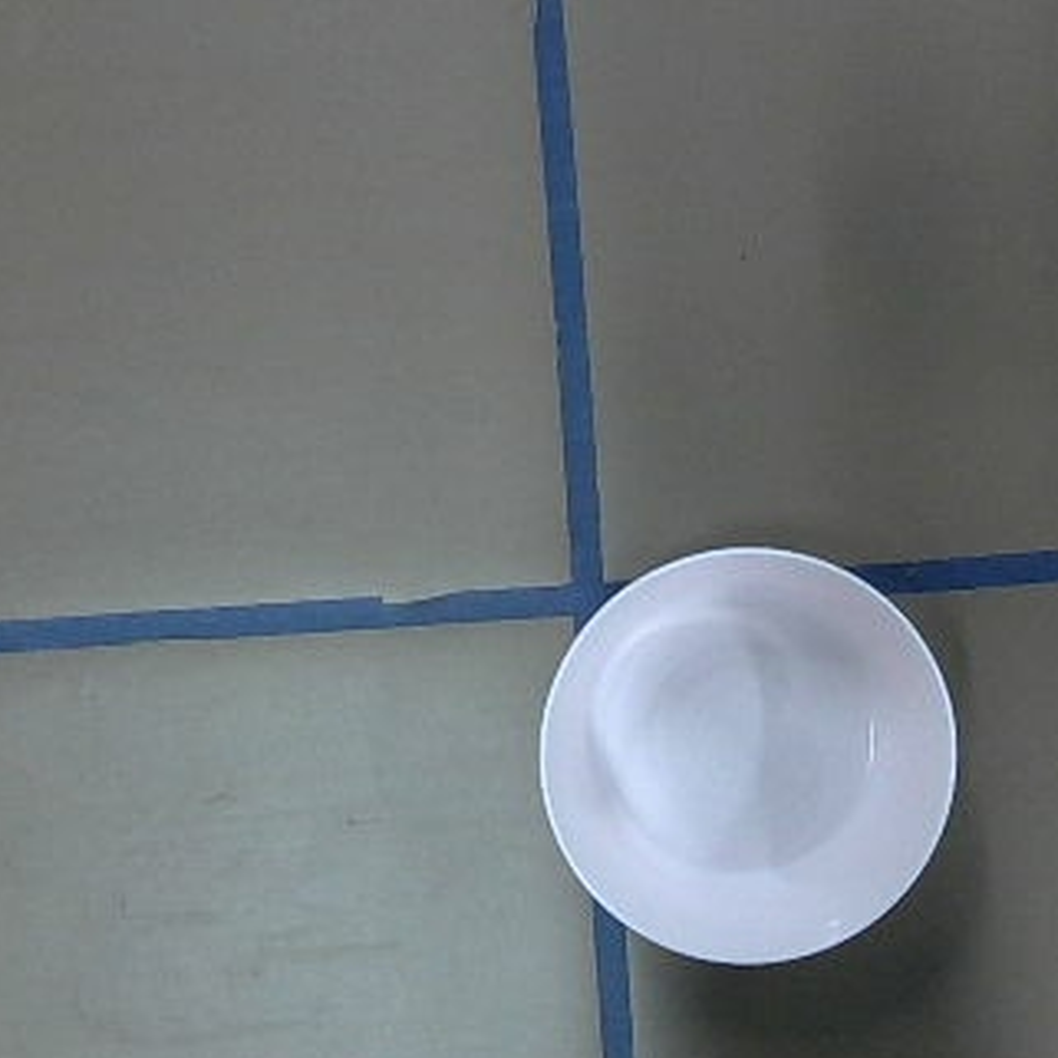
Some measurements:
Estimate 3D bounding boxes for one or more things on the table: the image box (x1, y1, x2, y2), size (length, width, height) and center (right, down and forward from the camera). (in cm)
1. white plate: [541, 547, 956, 966]; [11.8, 11.7, 3.9]; [6.5, 6.7, 45.7] cm

